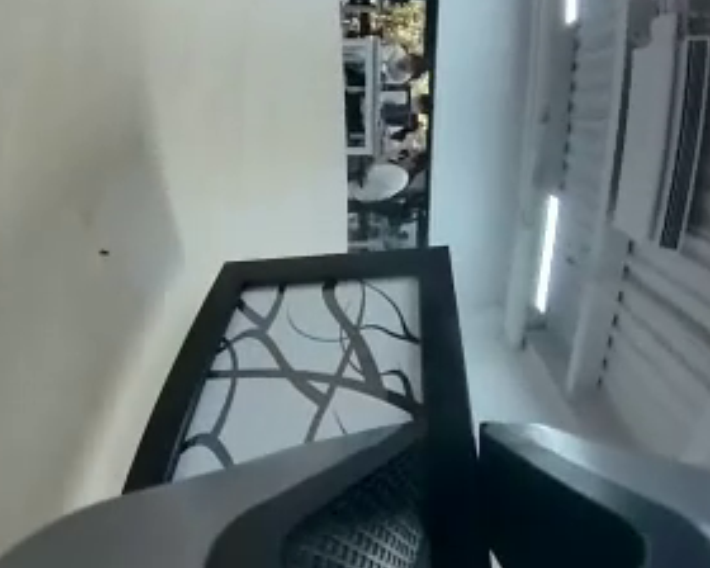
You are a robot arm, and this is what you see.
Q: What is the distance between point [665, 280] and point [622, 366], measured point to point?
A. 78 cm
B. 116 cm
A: A.
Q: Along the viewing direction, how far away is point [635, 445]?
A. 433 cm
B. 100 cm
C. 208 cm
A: C.
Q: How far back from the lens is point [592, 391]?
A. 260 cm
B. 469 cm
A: A.
